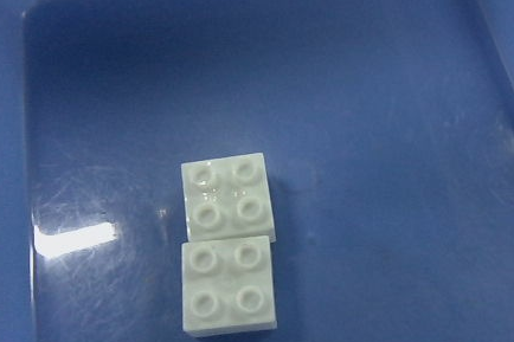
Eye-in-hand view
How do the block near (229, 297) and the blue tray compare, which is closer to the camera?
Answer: The block.
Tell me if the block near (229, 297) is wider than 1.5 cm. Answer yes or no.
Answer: Yes.
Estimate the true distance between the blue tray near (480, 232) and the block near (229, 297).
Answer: About 10.6 cm.
